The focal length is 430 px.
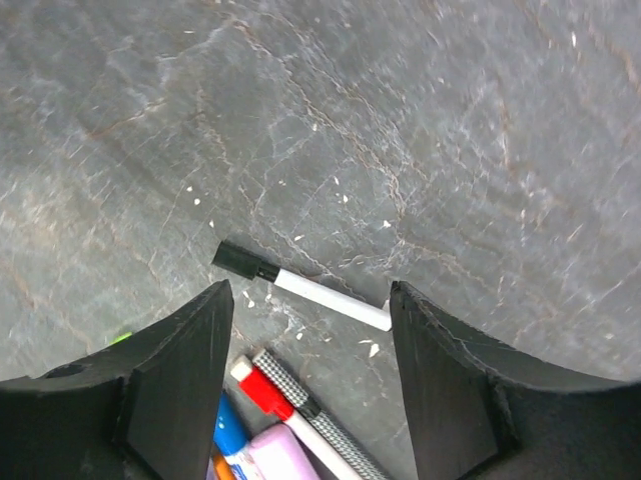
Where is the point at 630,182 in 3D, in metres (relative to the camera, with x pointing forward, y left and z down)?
(0.249, -0.178, -0.033)

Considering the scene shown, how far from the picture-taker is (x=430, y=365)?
0.099 metres

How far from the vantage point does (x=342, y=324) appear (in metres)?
0.237

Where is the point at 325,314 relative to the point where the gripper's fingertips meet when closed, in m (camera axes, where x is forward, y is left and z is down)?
(0.086, -0.006, 0.023)

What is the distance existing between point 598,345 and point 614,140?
11.9cm

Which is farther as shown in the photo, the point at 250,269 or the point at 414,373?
the point at 250,269

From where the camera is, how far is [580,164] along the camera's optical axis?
9.62 inches

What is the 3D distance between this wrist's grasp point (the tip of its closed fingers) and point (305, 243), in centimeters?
8.3

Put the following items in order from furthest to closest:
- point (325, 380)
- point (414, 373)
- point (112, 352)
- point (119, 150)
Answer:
1. point (325, 380)
2. point (119, 150)
3. point (414, 373)
4. point (112, 352)

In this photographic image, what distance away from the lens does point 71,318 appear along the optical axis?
0.221m

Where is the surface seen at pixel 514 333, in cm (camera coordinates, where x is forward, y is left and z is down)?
(24.9, -11.1, 5.4)

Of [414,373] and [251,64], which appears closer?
[414,373]

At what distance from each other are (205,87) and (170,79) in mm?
18

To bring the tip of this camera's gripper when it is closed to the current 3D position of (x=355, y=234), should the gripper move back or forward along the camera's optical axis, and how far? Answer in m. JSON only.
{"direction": "forward", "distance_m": 0.084}

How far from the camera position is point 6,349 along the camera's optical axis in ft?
0.719

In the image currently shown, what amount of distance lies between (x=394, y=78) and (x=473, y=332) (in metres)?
0.169

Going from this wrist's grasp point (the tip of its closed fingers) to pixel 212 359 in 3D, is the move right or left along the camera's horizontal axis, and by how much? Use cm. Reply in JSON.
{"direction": "left", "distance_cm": 2.7}

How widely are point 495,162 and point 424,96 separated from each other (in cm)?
5.4

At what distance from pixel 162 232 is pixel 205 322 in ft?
0.410

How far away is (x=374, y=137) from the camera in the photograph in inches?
9.07

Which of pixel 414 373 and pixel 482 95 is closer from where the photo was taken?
pixel 414 373

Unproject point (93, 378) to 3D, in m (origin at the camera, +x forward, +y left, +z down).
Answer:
(0.067, 0.036, 0.022)

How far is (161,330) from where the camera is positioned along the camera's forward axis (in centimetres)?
9.8

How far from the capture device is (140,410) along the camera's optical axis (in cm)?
7.1

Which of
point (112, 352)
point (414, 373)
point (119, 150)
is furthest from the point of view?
point (119, 150)

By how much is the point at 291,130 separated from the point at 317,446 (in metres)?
0.170

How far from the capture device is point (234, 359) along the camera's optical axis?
0.232 metres
